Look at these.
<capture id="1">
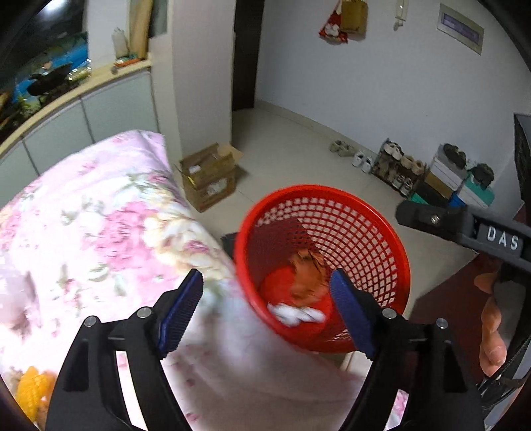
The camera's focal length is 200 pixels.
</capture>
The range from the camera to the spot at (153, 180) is nine inches.
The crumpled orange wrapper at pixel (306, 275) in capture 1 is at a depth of thirteen inches.
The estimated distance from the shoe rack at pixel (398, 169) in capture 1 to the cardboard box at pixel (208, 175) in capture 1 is fifty-four inches.
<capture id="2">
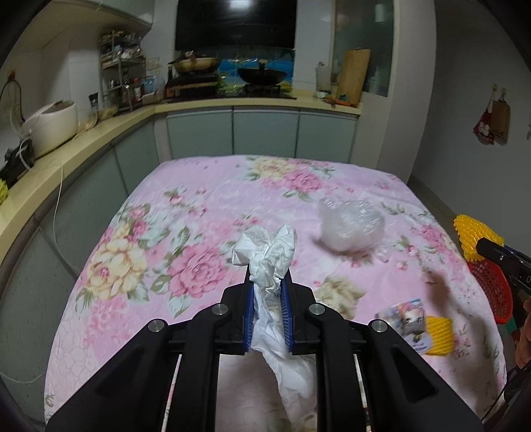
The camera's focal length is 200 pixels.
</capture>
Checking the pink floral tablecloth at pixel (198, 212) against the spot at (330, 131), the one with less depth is the pink floral tablecloth at pixel (198, 212).
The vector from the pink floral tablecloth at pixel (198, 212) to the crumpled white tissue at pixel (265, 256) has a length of nine inches.
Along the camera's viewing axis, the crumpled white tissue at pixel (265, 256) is four inches out.
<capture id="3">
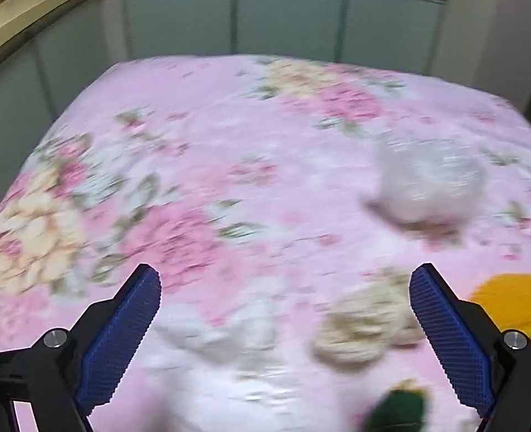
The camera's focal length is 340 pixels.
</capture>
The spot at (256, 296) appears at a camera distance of nine inches.
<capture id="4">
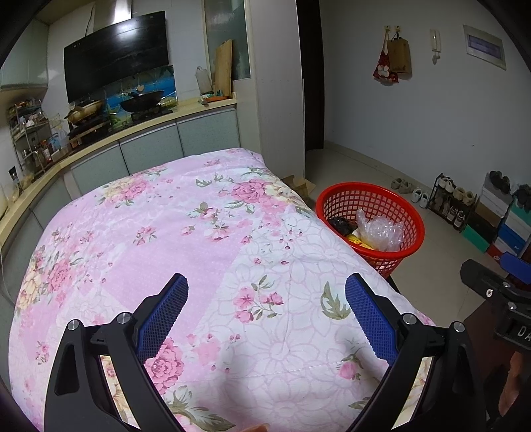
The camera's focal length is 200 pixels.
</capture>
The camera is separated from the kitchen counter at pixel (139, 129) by thirty-six inches.
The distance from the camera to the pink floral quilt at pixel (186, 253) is ten inches.
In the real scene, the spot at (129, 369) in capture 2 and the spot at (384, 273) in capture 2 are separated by eleven inches, point to point.
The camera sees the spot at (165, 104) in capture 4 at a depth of fifty-one inches.
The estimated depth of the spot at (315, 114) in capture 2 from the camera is forty inches.
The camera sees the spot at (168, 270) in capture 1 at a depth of six inches.
